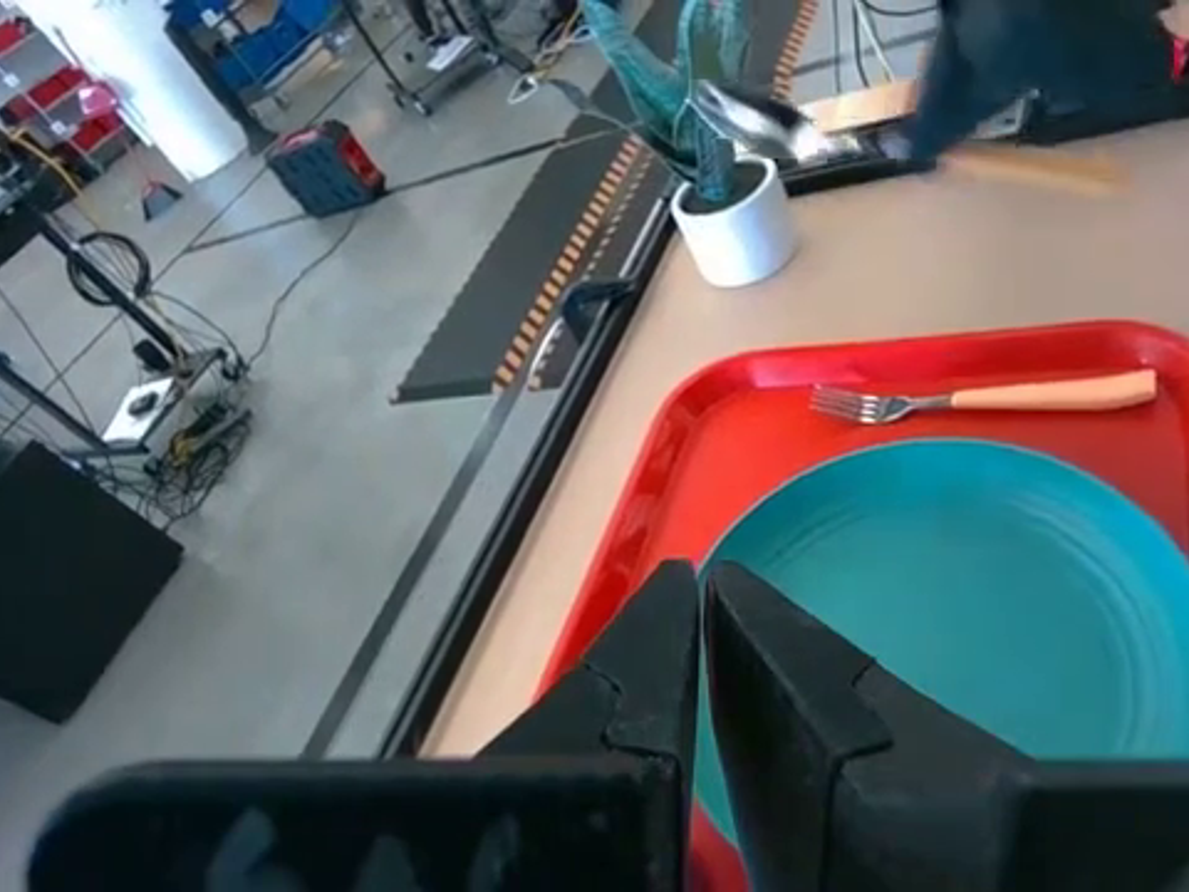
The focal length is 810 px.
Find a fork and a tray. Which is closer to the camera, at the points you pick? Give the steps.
Fork: at (1083, 395), depth ≈ 46.9 cm
Tray: at (736, 434), depth ≈ 59.5 cm
Depths: 46.9 < 59.5
Closer: fork
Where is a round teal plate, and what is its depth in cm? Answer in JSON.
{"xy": [969, 556], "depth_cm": 43.1}
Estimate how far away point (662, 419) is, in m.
0.608
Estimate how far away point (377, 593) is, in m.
2.193
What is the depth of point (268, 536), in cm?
266.1
